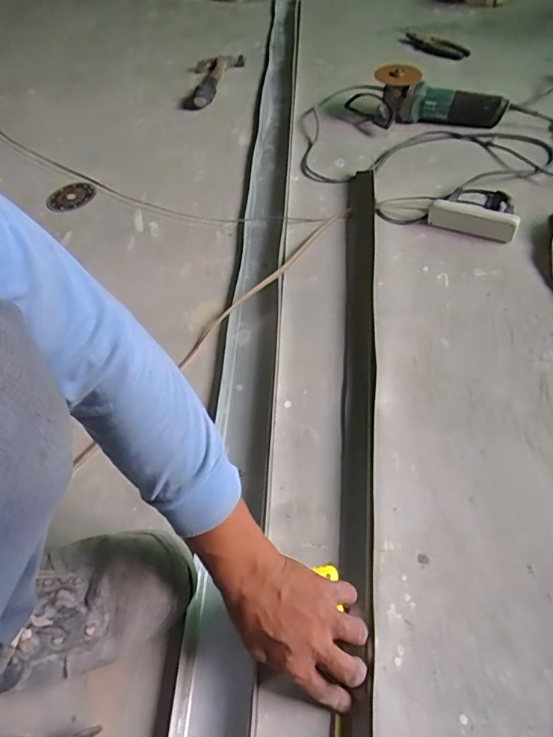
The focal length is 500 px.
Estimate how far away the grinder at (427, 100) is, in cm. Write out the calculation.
Edge pixels: (344, 104), (509, 104)
True span ≈ 38.4 cm
Apparent span = 509 - 344 = 165 px
Depth = focal length × true span / apparent span = 500 × 38.4 / 165 = 116.4 cm
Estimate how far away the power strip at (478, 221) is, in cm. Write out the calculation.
Edge pixels: (429, 209), (517, 231)
True span ≈ 16.1 cm
Apparent span = √((517 - 429)² + (231 - 209)²) = 91 px
Depth = focal length × true span / apparent span = 500 × 16.1 / 91 = 88.5 cm
